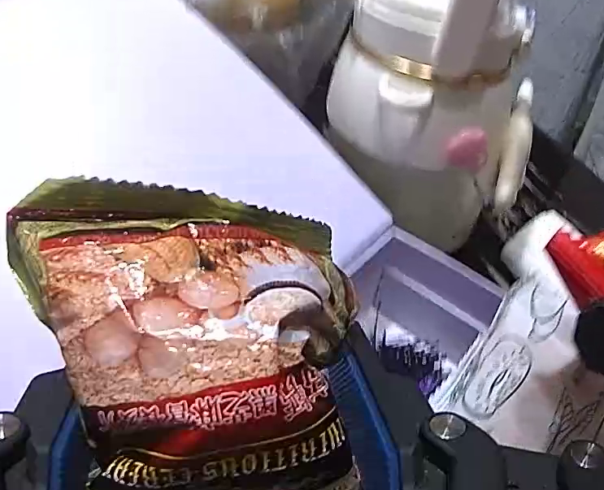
> Along the viewing direction, how far away is pixel [95, 472]? (in millimeters)
78 mm
> Along the viewing direction, how far away is pixel [16, 130]? (in millimeters)
170 mm
> Along the viewing direction, how far away is pixel [398, 168]? (in millimeters)
226 mm
> Along the viewing direction, how far away is pixel [469, 445]? (in millimeters)
77 mm
> Along the viewing direction, how far away is pixel [365, 229]? (in millimeters)
216 mm
> Along the viewing direction, how far away is pixel [464, 366]? (in millimeters)
154 mm
> Is pixel [437, 37] out past 110 mm from the camera?
yes
